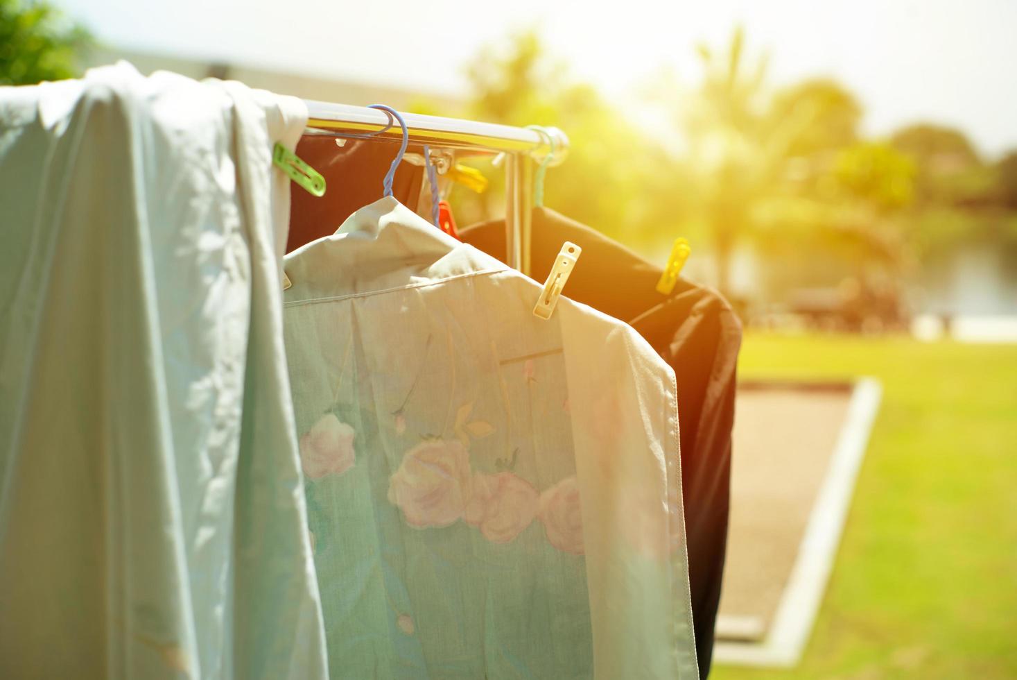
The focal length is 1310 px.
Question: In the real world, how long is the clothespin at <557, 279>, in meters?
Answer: 0.08 m

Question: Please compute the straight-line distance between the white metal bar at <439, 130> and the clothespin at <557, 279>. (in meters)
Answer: 0.22 m

